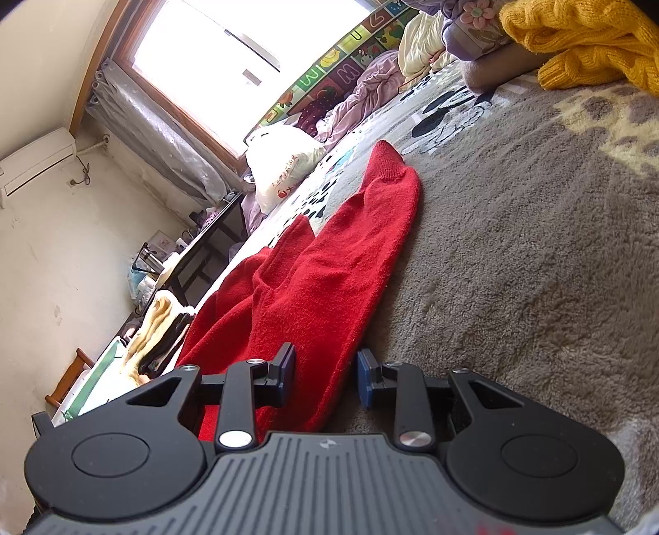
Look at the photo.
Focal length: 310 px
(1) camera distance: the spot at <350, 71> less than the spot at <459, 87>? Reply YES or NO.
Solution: NO
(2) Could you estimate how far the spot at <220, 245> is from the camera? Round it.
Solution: That's 2.5 meters.
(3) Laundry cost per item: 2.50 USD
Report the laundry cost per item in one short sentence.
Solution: The laundry cost per item is 2.50 USD.
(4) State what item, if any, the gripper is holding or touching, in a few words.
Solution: a red piece of clothing
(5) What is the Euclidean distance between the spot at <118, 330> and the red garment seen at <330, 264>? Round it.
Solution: Roughly 2.0 meters in a straight line.
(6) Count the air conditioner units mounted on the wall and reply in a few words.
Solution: one air conditioner
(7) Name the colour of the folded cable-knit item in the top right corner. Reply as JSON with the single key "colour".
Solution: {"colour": "yellow"}
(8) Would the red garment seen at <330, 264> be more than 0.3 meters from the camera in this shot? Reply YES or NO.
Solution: NO
